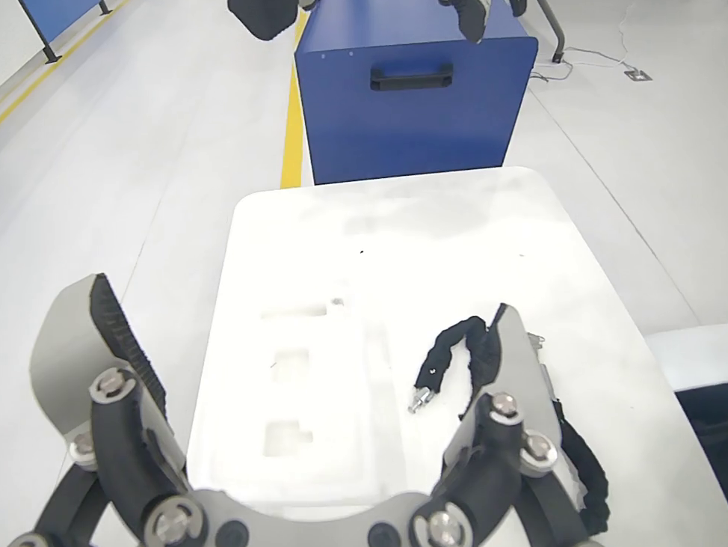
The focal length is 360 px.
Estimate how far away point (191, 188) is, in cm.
180.3
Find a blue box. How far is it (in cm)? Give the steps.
Position in the image: (376, 38)
Opposite edges: (299, 84), (533, 61)
Size in the image = √((533 - 299)² + (84 - 61)²) = 235 px
Actual size ≈ 40.6 cm
Depth = focal length · actual size / size in the image = 360 · 40.6 / 235 = 62.2 cm
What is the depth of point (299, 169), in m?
1.787
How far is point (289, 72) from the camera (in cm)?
246.9
